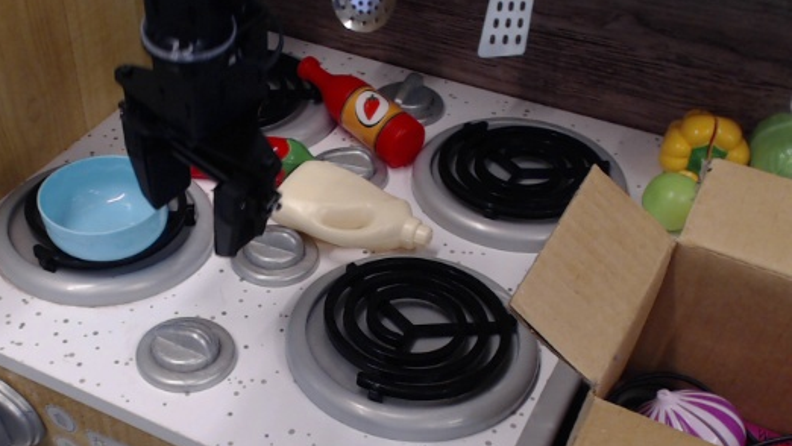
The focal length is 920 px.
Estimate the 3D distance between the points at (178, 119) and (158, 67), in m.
0.025
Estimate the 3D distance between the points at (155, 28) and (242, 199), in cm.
8.3
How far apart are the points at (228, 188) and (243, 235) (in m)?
0.044
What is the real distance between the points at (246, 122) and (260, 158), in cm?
2.5
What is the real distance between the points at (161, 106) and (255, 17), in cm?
5.8
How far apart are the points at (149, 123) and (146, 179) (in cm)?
3.2
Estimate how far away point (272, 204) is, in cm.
42.2
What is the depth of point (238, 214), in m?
0.426
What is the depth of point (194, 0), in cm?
36.0
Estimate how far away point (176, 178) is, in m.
0.486
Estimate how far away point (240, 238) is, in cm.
45.8
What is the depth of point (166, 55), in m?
0.376
